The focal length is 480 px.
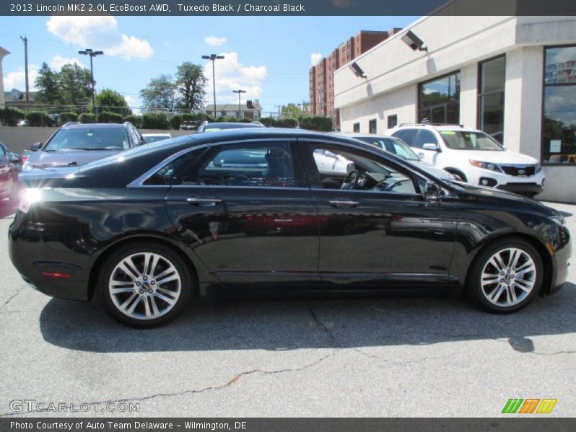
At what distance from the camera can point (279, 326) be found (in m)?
4.06

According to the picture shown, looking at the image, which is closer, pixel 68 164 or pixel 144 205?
pixel 144 205

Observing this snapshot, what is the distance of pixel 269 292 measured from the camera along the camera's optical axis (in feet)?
13.2

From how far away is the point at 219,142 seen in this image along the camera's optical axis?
411 cm

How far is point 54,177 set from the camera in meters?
3.97

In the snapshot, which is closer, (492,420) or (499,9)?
(492,420)

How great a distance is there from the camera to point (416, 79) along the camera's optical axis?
18269 mm

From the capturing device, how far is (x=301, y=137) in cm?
420

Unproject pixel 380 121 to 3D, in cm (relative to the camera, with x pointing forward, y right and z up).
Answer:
(2271, 443, 451)

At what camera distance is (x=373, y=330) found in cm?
399

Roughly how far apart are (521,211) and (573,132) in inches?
397

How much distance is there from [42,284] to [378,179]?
305 cm

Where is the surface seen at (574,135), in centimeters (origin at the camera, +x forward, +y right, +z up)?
(1253, 756, 211)

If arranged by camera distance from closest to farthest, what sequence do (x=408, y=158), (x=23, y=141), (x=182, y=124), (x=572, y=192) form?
(x=408, y=158)
(x=572, y=192)
(x=23, y=141)
(x=182, y=124)

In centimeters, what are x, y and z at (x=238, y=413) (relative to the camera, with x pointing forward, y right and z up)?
(281, -29, -117)

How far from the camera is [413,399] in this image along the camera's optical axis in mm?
2974

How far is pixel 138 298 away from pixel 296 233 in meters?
1.39

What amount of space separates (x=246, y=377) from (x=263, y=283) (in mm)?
932

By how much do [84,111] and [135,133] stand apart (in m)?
33.2

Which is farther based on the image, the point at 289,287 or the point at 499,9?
the point at 499,9

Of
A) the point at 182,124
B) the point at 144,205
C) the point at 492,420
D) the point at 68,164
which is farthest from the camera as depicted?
the point at 182,124

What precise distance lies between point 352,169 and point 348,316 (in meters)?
1.52

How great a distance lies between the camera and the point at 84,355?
351cm
